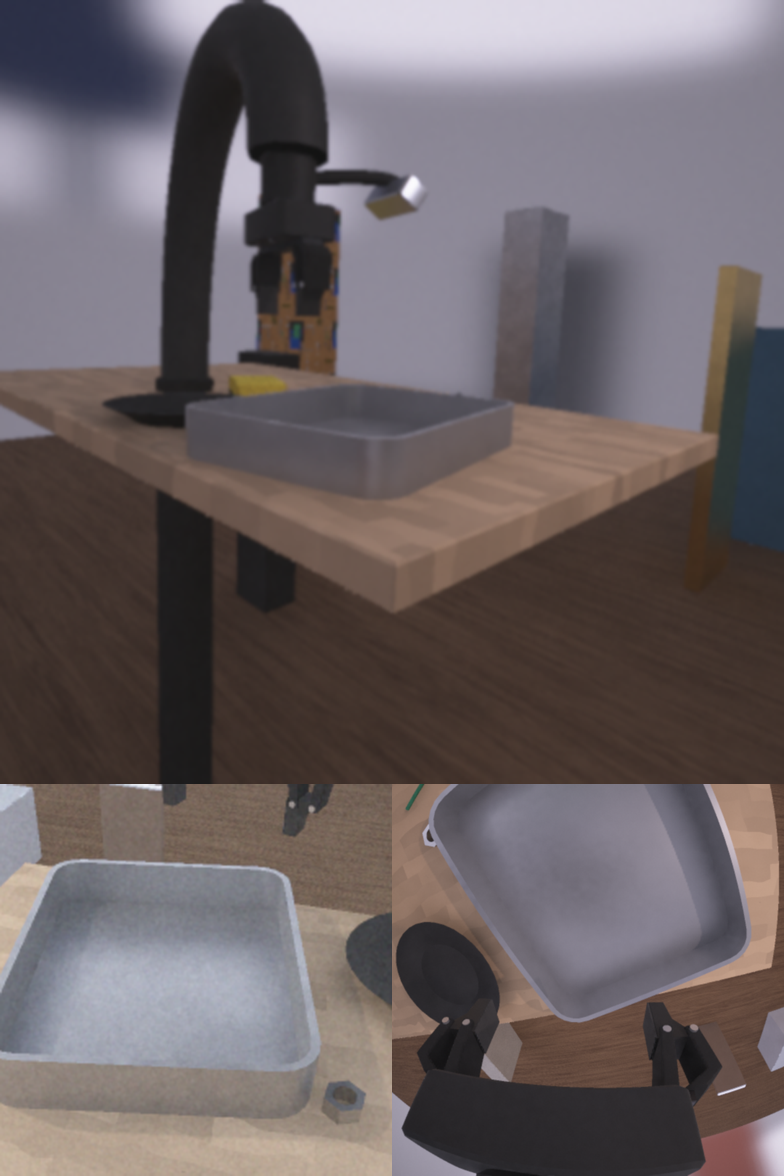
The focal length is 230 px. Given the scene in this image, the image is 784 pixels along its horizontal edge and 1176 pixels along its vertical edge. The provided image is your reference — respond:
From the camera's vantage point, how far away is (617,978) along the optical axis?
27.4cm

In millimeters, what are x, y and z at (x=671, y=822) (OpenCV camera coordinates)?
(77, -150, 174)

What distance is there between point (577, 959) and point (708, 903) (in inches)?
6.29

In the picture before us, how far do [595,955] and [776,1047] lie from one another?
189.6 centimetres

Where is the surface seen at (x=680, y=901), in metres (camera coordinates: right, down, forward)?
(0.095, -0.082, 0.218)

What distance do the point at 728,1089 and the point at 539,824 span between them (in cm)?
143.5

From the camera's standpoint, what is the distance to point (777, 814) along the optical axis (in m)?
0.700

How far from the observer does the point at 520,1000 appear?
303 mm

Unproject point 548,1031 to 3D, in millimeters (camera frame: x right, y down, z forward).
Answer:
(-273, 357, 1581)

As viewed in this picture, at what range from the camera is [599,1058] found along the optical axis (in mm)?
1734

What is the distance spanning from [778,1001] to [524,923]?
6.353ft

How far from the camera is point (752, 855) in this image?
0.595ft

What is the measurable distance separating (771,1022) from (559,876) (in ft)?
6.347

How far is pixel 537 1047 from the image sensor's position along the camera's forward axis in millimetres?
1692

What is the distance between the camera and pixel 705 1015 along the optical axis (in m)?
1.457

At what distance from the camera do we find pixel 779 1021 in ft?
4.339

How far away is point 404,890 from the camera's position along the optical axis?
217mm
